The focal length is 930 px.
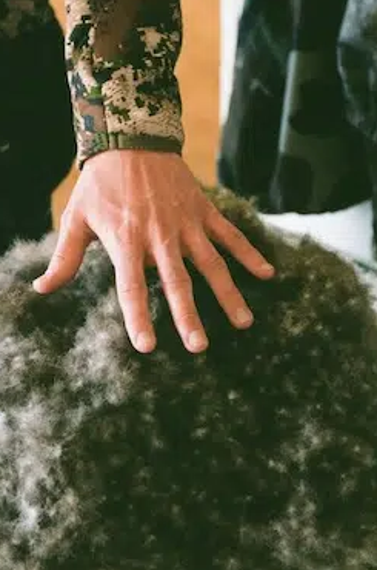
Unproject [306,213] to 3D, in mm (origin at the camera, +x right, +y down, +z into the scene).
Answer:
(135, -81, 1063)

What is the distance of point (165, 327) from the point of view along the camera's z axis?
2.12 feet

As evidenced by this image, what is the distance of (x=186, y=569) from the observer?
0.65m

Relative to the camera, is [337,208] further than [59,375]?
Yes

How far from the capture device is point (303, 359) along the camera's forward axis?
654 millimetres

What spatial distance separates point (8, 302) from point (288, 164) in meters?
0.46

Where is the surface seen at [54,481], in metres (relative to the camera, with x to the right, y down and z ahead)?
(-0.09, 0.13, 0.61)

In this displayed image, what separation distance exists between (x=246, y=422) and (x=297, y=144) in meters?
0.46

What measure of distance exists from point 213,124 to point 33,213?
128 centimetres

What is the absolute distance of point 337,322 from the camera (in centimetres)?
67

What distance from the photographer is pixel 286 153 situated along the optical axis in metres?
1.02

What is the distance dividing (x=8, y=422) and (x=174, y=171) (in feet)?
0.68

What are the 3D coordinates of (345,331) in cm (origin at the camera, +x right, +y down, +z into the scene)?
(11, 3, 68)

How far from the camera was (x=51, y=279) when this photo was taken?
657 millimetres

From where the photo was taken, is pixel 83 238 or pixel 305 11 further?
pixel 305 11

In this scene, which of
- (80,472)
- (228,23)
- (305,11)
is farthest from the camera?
(228,23)

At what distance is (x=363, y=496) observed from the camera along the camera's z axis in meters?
0.66

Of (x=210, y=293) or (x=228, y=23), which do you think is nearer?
(x=210, y=293)

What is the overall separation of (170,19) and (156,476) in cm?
33

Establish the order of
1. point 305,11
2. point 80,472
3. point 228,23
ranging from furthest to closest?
point 228,23
point 305,11
point 80,472

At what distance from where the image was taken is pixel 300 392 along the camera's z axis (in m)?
0.65

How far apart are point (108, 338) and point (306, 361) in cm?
14

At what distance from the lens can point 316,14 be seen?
970 millimetres
